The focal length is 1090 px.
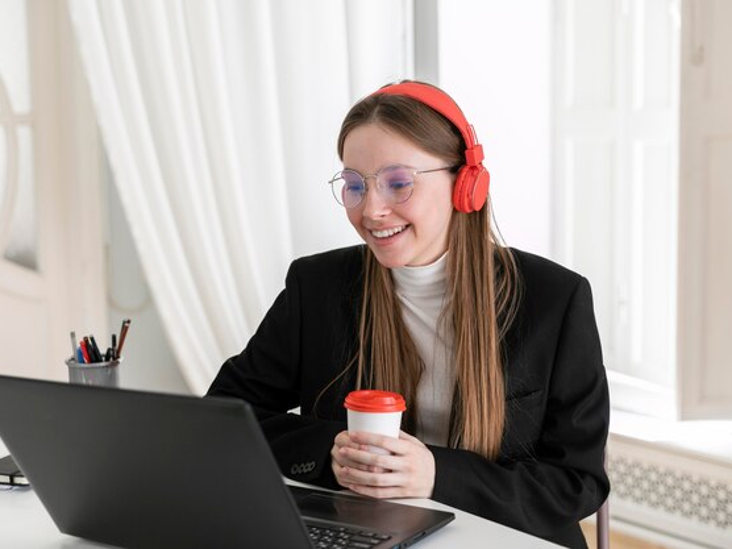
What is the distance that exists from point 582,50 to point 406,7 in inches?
21.8

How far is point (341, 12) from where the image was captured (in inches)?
125

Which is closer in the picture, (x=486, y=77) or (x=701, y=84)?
(x=701, y=84)

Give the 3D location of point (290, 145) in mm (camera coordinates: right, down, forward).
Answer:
(-227, -386, 3263)

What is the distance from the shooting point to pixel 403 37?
133 inches

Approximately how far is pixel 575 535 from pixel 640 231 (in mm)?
1634

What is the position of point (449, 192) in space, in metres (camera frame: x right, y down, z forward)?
(0.14, -0.13, 1.77)

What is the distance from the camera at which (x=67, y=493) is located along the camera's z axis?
1.27 meters

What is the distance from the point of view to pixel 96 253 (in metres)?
3.36

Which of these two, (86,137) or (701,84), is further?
(86,137)

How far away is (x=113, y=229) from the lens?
3.42 meters

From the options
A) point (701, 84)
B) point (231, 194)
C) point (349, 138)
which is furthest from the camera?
point (231, 194)

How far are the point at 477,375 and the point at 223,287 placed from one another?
1616 mm

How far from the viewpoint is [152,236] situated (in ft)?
10.4

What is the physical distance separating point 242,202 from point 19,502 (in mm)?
1777

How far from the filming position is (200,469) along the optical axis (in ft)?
3.64

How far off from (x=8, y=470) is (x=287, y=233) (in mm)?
1744

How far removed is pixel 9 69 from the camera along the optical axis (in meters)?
3.19

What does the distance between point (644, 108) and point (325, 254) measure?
1488 mm

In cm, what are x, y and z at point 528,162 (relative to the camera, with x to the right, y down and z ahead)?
(50, -34, 336)

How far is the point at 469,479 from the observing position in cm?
155

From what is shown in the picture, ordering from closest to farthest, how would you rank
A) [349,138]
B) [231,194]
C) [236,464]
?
1. [236,464]
2. [349,138]
3. [231,194]

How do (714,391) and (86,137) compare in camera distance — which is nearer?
(714,391)
